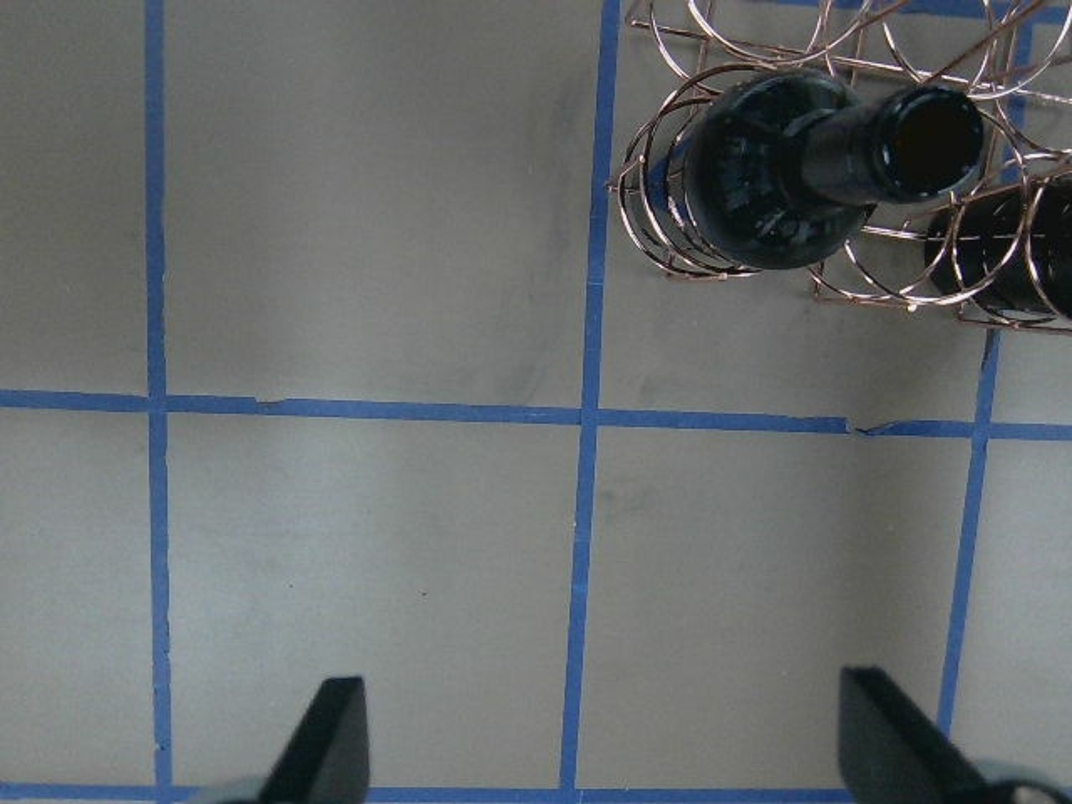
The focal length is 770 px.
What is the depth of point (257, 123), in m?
0.41
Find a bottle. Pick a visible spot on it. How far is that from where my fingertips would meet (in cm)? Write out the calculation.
Where the fingertips would meet: at (598, 688), depth ≈ 16.0 cm
Bottle: at (788, 166), depth ≈ 25.1 cm
Forward = object depth − fingertip depth = 25.1 − 16.0 = 9.1 cm
Right of the fingertips ≈ 6.8 cm
Down from the fingertips ≈ -13.5 cm
Total distance = √(forward² + right² + down²) = √(9.1² + 6.8² + (-13.5)²) = 17.6 cm
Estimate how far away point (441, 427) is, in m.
0.44
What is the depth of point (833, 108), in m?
0.26
